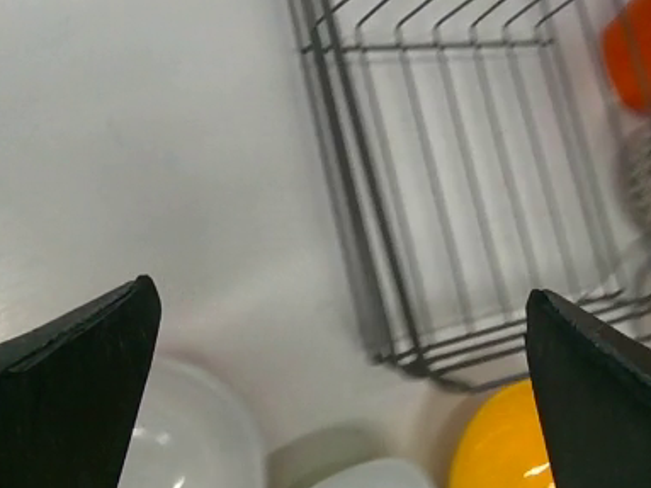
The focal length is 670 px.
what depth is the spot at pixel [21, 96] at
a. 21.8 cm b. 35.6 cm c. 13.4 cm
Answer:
b.
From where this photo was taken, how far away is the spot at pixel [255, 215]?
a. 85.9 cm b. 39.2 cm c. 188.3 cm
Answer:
b.
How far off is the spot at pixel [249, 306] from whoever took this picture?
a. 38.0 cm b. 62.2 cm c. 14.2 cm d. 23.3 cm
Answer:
a.
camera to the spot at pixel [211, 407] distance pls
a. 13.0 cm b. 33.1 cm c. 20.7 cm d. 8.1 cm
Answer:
b.
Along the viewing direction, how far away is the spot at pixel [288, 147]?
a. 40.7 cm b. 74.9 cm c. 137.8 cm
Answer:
a.
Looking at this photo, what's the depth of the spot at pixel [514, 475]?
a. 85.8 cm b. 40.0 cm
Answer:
b.
